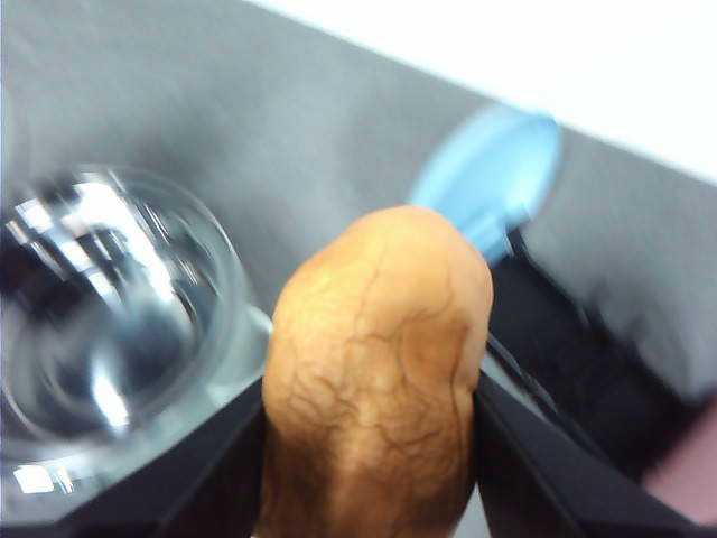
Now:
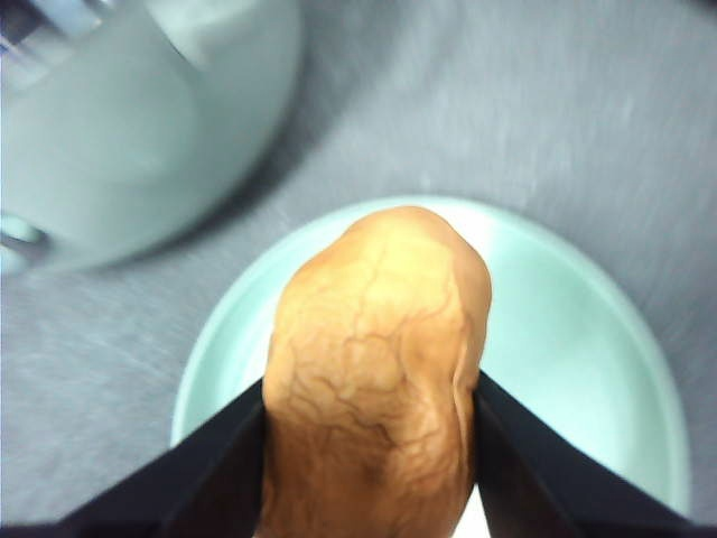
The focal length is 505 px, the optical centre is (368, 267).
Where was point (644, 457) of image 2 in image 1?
out of view
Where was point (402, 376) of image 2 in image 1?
moved
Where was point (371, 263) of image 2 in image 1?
moved
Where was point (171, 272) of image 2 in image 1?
hidden
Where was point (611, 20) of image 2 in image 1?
hidden
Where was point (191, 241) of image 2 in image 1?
hidden
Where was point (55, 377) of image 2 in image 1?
out of view
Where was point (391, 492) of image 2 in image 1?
moved
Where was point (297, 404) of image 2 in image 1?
moved
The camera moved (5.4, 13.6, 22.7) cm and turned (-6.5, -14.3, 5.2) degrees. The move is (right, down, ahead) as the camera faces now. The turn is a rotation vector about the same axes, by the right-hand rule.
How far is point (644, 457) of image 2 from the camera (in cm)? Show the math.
Match in image 1: out of view, so can't triangulate
Depth ≈ 20.9 cm
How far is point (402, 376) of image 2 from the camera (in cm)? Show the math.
Match in image 1: it moved, so can't triangulate
Depth ≈ 10.1 cm
